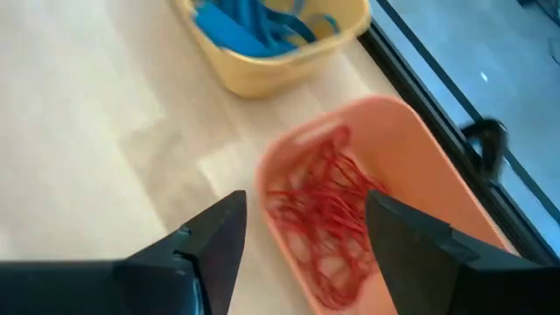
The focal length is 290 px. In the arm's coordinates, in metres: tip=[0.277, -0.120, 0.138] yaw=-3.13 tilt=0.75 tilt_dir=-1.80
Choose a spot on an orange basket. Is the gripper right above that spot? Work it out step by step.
Orange basket: at (420, 150)
Going straight down, the gripper lands at: (254, 237)
Error right in the picture ~ 0.127 m
Error up in the picture ~ 0.068 m
Picture right, in the arm's axes = (cos(yaw), sin(yaw)) = (cos(-3.13), sin(-3.13)) = (-1.000, -0.012)
Picture up, in the arm's axes = (-sin(yaw), cos(yaw)) = (0.012, -1.000)
Move = error right * picture right + error up * picture up = 0.127 * (-1.000, -0.012) + 0.068 * (0.012, -1.000) = (-0.126, -0.070) m
Target = tip + move = (0.277, -0.120) + (-0.126, -0.070) = (0.151, -0.190) m
Distance to move = sqrt((-0.126)**2 + (-0.070)**2) = 0.144 m
Lined up (within 0.02 m)? 0.144 >= 0.02, so no
